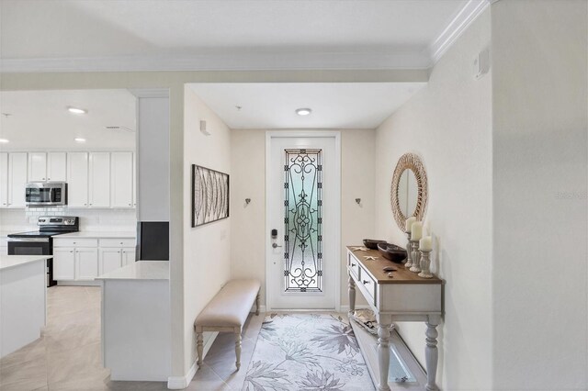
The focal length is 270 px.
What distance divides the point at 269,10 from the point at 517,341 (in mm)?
2275

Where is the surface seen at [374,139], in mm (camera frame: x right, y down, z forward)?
(1063, -735, 3549)

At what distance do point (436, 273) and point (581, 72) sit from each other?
141 centimetres

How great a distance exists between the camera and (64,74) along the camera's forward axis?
7.19 ft

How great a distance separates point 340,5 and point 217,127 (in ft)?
6.09

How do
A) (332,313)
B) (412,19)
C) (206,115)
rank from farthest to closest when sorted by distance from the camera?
(332,313) > (206,115) > (412,19)

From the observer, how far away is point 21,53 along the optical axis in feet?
6.78

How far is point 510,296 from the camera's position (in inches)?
54.9

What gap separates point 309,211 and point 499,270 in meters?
2.36

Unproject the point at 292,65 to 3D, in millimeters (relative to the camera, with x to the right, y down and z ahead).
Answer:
(-11, -1024, 2113)

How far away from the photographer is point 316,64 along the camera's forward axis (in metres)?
2.11

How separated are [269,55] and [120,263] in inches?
169

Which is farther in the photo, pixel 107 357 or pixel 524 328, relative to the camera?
pixel 107 357

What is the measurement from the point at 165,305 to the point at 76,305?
275 cm

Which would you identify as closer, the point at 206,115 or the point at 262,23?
the point at 262,23

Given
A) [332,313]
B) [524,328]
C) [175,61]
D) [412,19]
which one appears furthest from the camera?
[332,313]

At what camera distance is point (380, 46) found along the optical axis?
1977mm

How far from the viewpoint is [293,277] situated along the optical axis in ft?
11.9

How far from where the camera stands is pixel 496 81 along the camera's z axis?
4.59 ft

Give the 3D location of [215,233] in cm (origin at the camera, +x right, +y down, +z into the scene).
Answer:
(-86, 42, 294)

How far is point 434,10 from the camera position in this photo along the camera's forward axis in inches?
62.3

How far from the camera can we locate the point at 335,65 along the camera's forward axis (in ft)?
6.93

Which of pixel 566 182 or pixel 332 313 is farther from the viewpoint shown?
pixel 332 313
